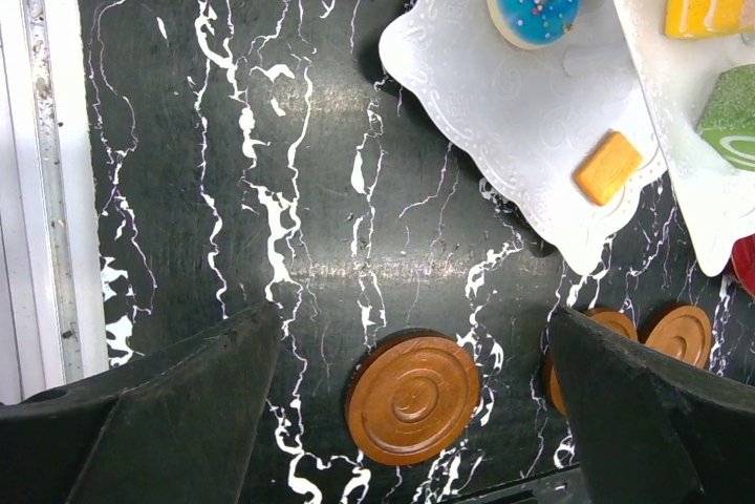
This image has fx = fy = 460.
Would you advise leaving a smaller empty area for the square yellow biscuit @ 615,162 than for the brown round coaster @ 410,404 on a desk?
Yes
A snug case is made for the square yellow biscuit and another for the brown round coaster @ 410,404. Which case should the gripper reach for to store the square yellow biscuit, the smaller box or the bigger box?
The smaller box
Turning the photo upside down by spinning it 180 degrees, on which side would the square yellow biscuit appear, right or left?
Left
